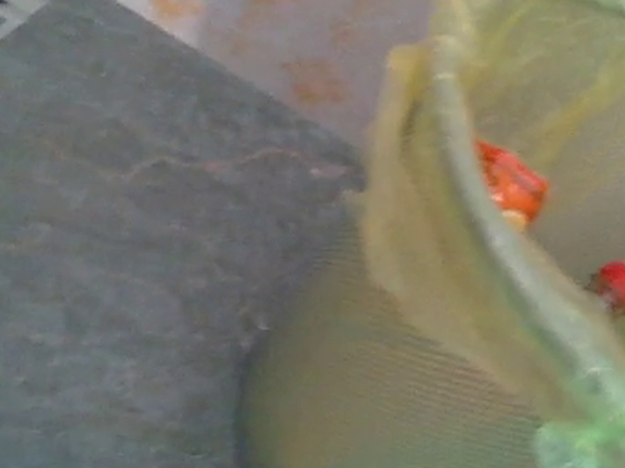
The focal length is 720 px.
**What's the distance from my viewpoint to the spot at column 30, row 305?**
17.1 in

**Depth to the spot at column 341, row 15, please.**
22.3 in

**how far between the spot at column 547, row 428 and the spot at column 256, row 79**
18.9 in

**Checking: how far is the spot at column 496, row 42 from my camera right now?**
13.4 in

